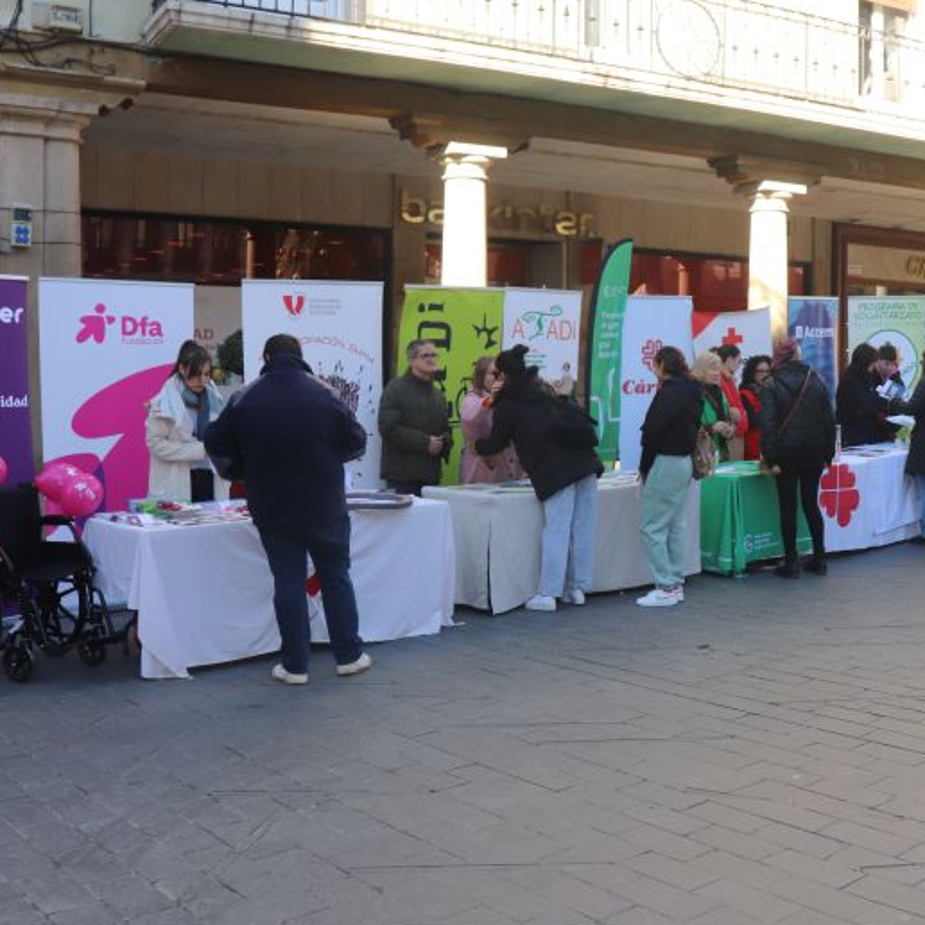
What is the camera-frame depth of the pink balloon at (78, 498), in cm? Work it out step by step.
Edges: (60, 496), (103, 496)
Actual span across the line of sight ≈ 23.0 cm
Span in pixels = 103 - 60 = 43 px
Focal length ≈ 1310 px
Depth = focal length × actual span / span in pixels = 1310 × 23.0 / 43 = 700.7 cm
